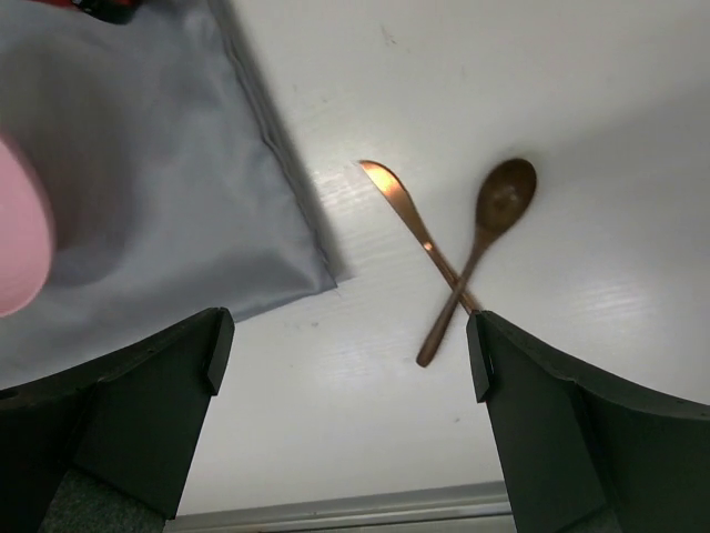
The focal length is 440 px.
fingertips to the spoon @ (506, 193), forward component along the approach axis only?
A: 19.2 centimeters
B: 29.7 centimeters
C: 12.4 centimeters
C: 12.4 centimeters
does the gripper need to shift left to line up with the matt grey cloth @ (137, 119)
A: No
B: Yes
B: Yes
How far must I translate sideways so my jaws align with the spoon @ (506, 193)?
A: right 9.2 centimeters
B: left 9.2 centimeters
A: right 9.2 centimeters
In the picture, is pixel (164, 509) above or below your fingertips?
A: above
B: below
B: below
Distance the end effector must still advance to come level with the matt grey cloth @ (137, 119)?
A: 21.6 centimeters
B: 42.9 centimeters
A: 21.6 centimeters
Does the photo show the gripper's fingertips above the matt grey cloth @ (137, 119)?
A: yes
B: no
B: no
